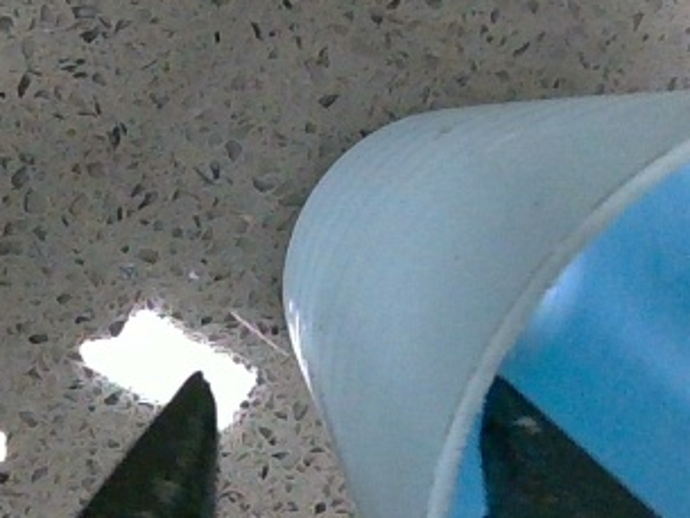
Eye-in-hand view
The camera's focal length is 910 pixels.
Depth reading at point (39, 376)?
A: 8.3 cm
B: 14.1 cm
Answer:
B: 14.1 cm
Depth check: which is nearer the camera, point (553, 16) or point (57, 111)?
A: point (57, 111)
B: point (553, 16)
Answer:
A: point (57, 111)
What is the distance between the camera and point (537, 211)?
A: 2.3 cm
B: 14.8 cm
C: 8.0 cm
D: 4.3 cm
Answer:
C: 8.0 cm
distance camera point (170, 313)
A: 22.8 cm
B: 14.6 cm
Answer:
B: 14.6 cm
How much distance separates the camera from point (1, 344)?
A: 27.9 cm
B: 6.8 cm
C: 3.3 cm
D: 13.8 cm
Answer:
D: 13.8 cm
